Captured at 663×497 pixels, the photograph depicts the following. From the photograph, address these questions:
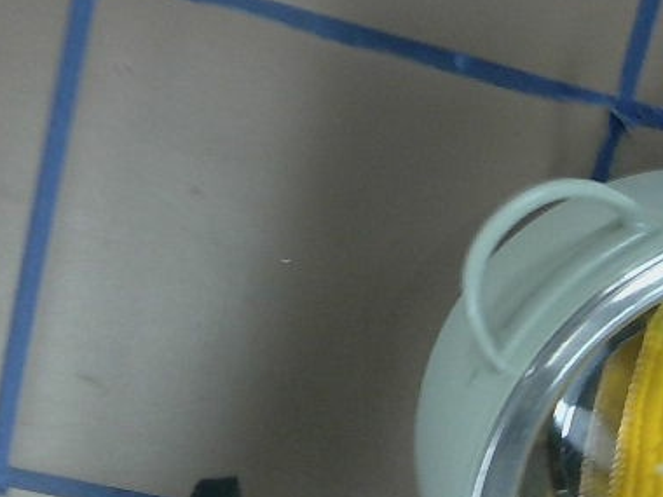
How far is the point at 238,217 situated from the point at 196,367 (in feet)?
0.28

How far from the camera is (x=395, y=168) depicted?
41.5cm

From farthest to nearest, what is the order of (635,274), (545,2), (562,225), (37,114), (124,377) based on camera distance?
(124,377) > (37,114) > (545,2) > (562,225) > (635,274)

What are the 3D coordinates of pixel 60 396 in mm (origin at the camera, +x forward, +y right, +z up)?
(453, -143, -78)

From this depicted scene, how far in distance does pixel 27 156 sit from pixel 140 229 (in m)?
0.07

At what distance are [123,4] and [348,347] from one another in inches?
8.19

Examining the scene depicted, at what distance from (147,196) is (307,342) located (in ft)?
0.37

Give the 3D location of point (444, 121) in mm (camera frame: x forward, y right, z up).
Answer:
(408, 57, 65)

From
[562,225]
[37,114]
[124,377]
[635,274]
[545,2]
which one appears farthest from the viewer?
[124,377]

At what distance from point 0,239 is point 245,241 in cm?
12.3

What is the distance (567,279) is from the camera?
11.07 inches

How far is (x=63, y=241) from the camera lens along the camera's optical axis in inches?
17.10

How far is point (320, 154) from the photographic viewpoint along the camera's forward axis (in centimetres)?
41.6

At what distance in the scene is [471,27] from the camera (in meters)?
0.40

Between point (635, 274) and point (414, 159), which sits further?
point (414, 159)

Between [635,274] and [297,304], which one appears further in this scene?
[297,304]

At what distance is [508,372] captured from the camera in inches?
10.87

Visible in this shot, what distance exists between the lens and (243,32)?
0.40m

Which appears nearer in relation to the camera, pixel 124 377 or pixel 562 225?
pixel 562 225

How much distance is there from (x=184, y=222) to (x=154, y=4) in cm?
11.0

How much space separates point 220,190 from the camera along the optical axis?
42.4 centimetres

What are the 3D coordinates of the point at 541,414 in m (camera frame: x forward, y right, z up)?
(0.270, 0.071, -0.056)

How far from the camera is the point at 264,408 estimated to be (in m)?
0.45
